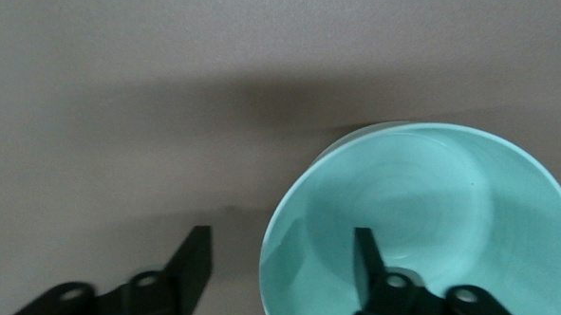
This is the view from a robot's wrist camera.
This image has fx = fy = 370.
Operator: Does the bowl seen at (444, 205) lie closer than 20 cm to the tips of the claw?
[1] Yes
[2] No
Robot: 1
